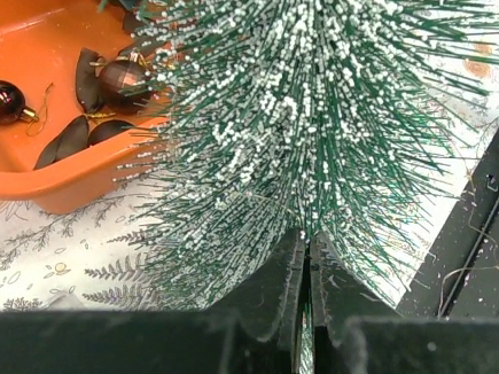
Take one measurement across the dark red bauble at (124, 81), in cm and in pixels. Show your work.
Actual span ≈ 5.0 cm
Edges: (122, 59), (127, 114)
Apparent span = √((127 - 122)² + (114 - 59)²) = 55 px
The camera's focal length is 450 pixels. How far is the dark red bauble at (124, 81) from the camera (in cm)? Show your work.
Depth = focal length × actual span / apparent span = 450 × 5.0 / 55 = 40.9 cm
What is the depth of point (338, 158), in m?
0.133
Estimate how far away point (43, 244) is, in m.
0.358
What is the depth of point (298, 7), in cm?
11.0
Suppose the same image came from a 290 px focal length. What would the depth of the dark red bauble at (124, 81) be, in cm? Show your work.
Depth = focal length × actual span / apparent span = 290 × 5.0 / 55 = 26.4 cm
